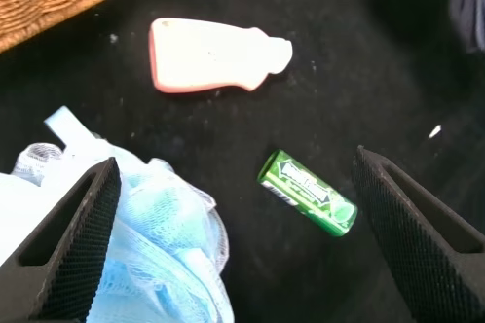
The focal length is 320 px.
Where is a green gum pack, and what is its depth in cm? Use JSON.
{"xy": [286, 178], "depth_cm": 24.0}
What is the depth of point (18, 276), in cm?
7.1
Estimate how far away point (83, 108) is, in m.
0.225
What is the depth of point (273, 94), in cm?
27.0
